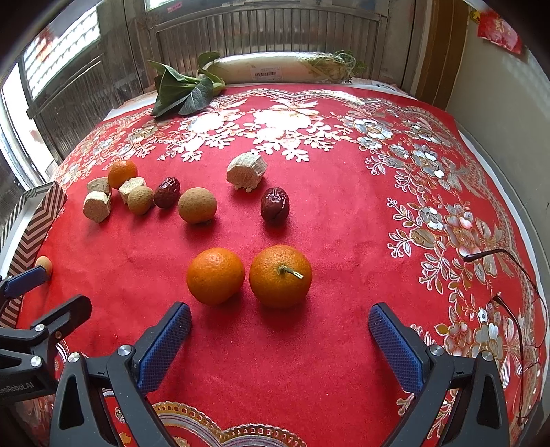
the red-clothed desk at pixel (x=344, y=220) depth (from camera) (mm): 147
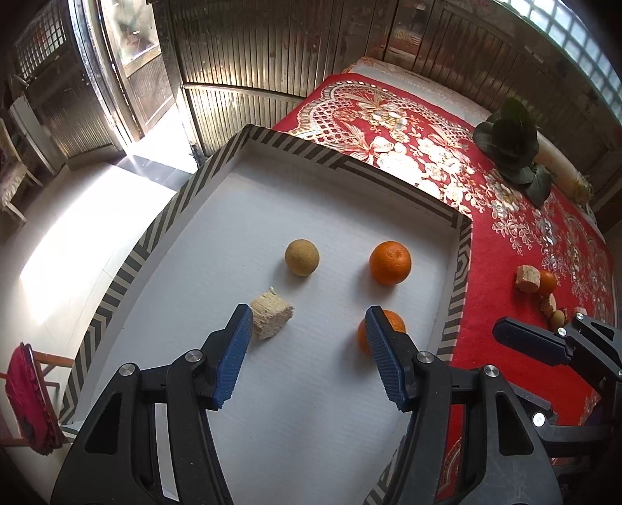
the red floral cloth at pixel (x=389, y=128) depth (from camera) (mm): 267
